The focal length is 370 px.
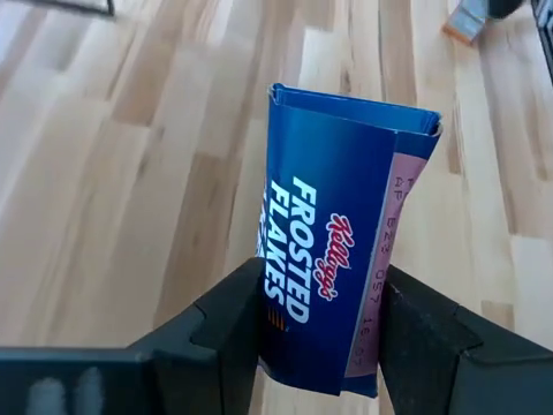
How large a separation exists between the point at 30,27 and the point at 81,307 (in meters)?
0.29

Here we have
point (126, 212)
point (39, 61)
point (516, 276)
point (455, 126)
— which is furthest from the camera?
point (455, 126)

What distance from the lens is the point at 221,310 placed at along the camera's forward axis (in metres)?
0.07

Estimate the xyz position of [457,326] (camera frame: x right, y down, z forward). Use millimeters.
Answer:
(32, 21, 64)

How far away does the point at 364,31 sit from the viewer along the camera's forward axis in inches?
17.58

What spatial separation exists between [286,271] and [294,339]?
16 mm

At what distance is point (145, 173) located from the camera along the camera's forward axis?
32.9 cm

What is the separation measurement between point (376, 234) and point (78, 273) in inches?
10.81

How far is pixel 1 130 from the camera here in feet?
1.07

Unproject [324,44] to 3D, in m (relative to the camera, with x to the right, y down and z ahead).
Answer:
(0.055, -0.187, 0.427)

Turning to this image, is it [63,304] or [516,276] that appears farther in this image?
[516,276]

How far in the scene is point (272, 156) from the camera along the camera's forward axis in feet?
0.27

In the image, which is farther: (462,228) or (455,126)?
(455,126)

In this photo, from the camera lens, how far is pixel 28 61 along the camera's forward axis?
360 mm

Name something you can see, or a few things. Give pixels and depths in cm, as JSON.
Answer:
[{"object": "blue box", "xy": [310, 345], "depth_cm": 8.4}]

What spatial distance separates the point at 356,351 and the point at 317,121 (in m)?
0.05

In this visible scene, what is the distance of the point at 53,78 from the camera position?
35.6 centimetres

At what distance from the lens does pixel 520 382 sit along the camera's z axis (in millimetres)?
44
